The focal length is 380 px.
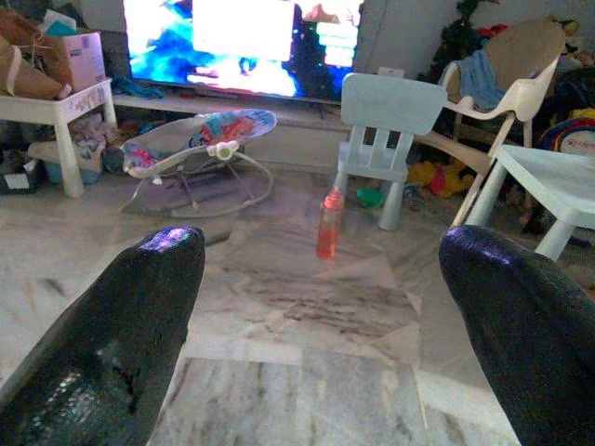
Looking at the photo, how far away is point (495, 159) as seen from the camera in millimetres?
1591

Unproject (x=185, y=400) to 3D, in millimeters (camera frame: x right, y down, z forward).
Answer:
(-272, 435, 918)

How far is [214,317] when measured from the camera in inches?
45.05

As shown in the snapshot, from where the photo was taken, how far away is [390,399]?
975 mm

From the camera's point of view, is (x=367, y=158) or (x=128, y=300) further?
(x=367, y=158)

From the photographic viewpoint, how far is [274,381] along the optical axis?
98.1cm

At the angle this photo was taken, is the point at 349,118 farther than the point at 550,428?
Yes

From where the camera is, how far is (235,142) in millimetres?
1525

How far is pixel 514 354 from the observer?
0.072 m

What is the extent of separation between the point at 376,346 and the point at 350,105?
86.9 centimetres

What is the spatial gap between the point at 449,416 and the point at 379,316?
34.8 centimetres

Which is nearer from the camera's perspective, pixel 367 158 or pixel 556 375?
pixel 556 375

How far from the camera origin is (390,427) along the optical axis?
35.91 inches

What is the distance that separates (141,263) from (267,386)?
985 millimetres

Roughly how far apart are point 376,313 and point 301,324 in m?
0.260

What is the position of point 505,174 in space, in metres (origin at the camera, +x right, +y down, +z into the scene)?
(0.815, -0.195, 1.440)

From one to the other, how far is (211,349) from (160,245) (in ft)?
3.422

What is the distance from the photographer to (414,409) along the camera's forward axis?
96.0 centimetres

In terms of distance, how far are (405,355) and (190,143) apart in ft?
4.300

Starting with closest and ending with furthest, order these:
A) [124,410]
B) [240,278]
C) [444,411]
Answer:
[124,410] < [444,411] < [240,278]

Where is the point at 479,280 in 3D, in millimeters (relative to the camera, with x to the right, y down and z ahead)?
(41, 13, 83)

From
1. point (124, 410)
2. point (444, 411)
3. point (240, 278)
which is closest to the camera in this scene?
point (124, 410)

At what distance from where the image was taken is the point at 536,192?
3.859ft
